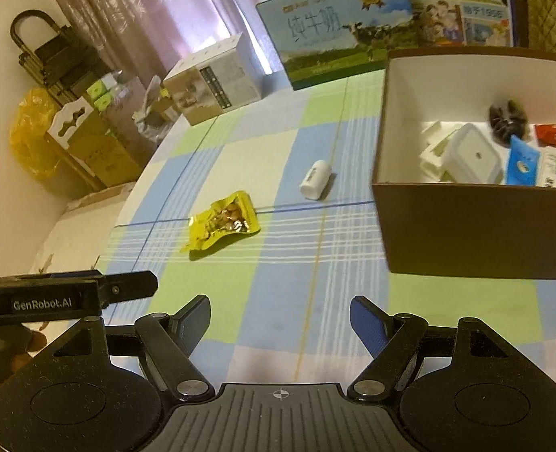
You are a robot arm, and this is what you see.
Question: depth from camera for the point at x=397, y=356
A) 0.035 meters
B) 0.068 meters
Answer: B

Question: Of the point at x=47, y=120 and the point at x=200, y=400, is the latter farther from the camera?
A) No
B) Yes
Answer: A

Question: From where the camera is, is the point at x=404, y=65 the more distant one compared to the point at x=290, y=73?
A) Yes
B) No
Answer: B

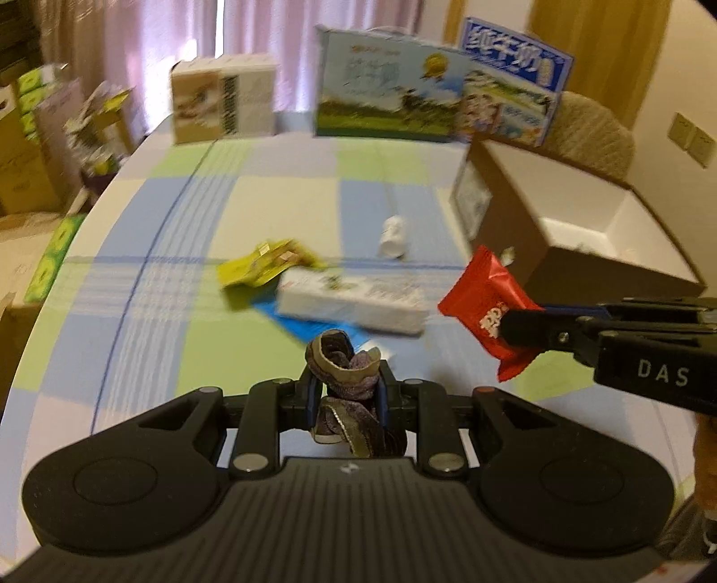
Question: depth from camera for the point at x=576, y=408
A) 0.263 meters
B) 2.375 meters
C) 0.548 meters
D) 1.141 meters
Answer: A

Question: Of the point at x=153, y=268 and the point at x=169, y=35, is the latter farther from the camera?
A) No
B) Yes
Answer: B

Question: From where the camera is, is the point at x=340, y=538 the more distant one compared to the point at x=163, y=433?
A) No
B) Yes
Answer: A

